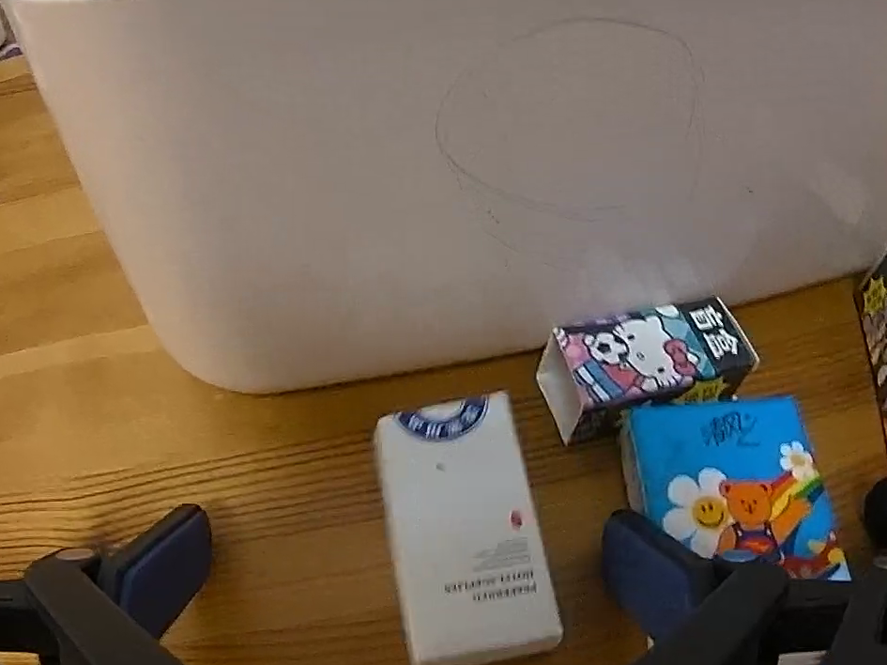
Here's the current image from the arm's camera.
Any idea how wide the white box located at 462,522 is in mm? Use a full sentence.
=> The breadth of the white box located at 462,522 is about 32 mm.
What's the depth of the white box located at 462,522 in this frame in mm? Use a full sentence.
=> The depth of the white box located at 462,522 is 147 mm.
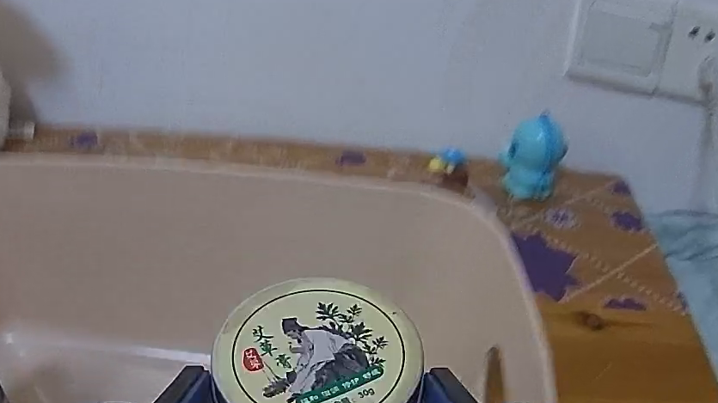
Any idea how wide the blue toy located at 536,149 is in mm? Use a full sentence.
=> The breadth of the blue toy located at 536,149 is about 43 mm.
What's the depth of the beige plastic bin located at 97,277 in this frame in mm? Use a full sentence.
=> The depth of the beige plastic bin located at 97,277 is 323 mm.
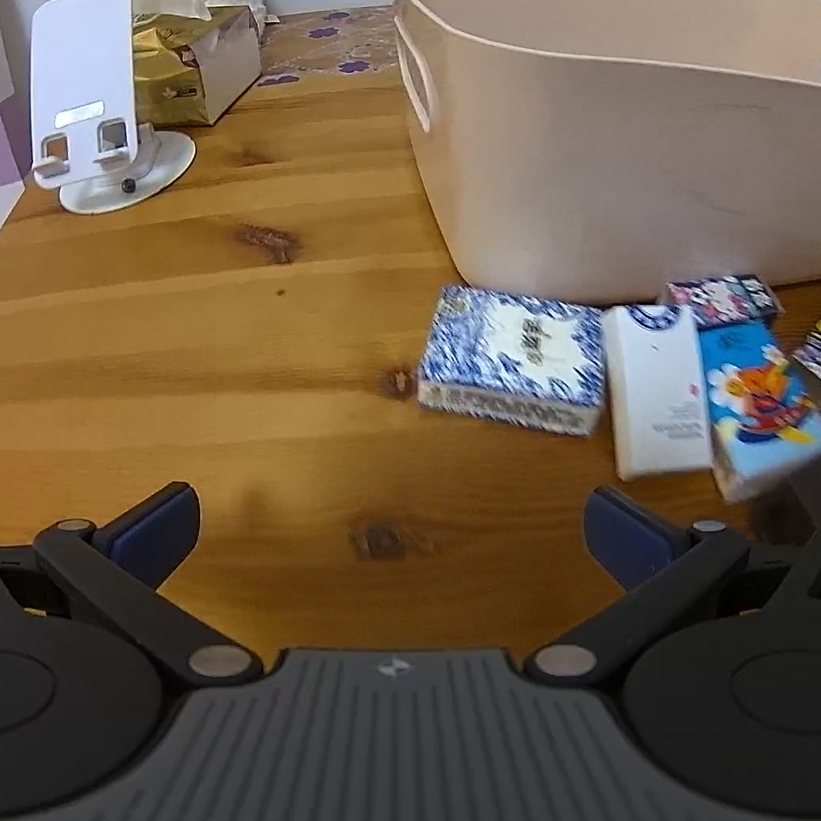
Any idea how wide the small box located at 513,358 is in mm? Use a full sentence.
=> The breadth of the small box located at 513,358 is about 62 mm.
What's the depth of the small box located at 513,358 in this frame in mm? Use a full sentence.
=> The depth of the small box located at 513,358 is 198 mm.
